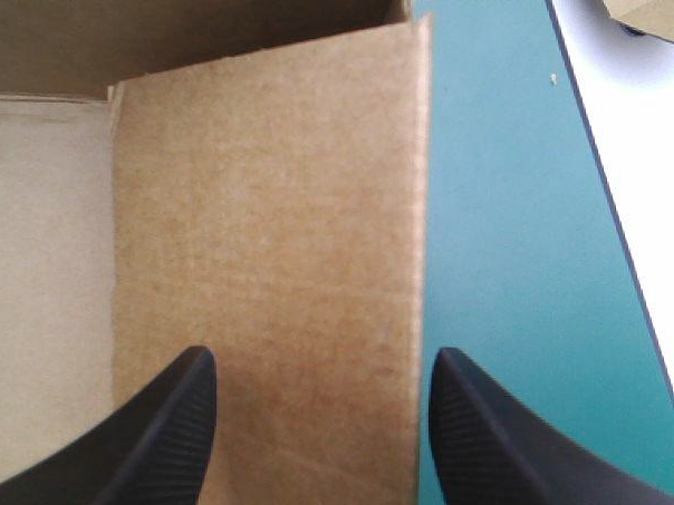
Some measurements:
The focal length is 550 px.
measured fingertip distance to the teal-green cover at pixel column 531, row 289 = 12.6 cm
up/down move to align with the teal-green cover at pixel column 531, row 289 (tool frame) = down by 2.0 cm
